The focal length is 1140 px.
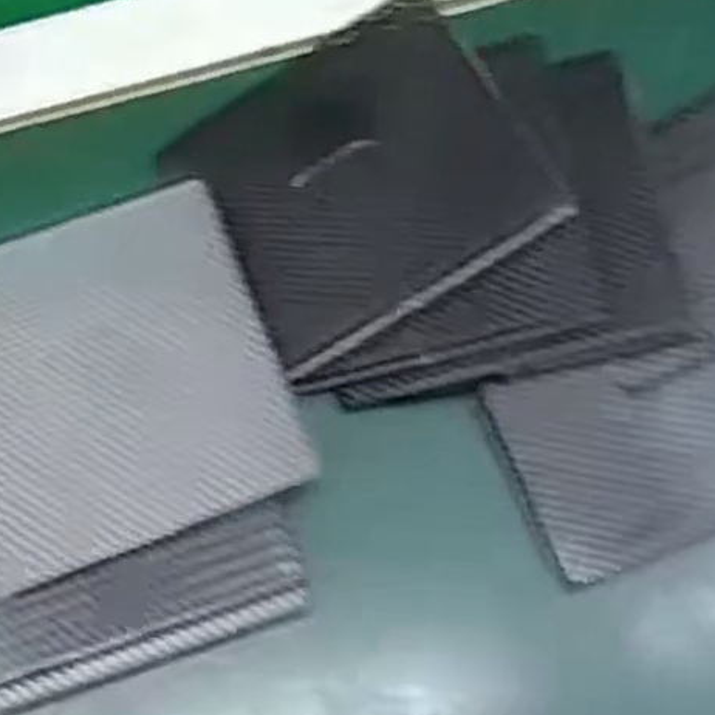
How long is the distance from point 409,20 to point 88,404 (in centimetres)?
16.5

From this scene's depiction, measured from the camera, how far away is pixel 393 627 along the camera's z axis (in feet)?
1.51

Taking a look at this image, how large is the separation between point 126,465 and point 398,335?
0.300 feet

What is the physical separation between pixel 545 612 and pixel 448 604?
4.0 centimetres

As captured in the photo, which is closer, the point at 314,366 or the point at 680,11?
the point at 314,366

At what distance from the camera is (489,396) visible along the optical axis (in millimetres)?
360

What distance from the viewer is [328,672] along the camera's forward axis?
0.47 m

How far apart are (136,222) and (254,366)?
2.46 inches

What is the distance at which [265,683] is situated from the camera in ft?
1.54

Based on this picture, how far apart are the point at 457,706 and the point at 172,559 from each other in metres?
0.16

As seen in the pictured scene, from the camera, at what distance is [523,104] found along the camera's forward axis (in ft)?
1.17

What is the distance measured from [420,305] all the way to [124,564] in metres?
0.12

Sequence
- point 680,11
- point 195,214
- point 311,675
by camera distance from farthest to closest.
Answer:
point 311,675, point 680,11, point 195,214

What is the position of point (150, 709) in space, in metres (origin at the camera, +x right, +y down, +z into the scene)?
(-0.085, 0.144, 0.476)

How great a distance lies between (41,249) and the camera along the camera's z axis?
0.36 metres

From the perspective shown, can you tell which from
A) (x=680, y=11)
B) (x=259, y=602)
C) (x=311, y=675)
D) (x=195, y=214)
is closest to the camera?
(x=259, y=602)

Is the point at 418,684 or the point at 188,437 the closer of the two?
the point at 188,437

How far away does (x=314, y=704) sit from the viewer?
1.518ft

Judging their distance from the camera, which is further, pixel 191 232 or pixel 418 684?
pixel 418 684

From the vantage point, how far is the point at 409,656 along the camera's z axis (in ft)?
1.49

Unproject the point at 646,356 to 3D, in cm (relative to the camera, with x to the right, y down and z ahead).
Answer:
(8.6, -0.1, 34.7)

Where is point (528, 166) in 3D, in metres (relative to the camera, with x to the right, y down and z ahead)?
(0.052, -0.059, 0.348)

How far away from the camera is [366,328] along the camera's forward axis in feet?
1.16
